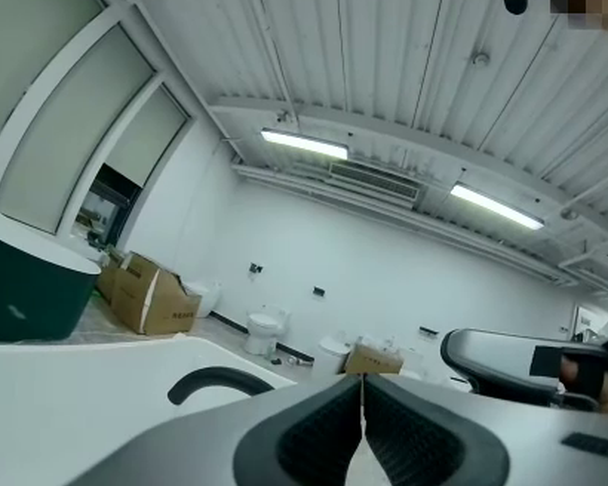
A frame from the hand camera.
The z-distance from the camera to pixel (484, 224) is 9.1 feet.
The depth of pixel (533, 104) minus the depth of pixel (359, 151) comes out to -5.9 feet.
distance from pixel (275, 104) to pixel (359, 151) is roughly 4.0 feet
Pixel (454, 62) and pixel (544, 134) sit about 3.4 feet from each other.
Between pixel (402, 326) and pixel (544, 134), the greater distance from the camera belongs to pixel (402, 326).
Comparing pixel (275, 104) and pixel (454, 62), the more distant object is pixel (275, 104).
